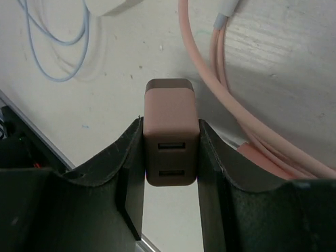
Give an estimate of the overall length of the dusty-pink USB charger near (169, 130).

5.5 cm

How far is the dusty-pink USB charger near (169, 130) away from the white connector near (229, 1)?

7.3 cm

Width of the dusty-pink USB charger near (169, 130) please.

2.5 cm

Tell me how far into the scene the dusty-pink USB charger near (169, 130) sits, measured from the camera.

12.0 cm

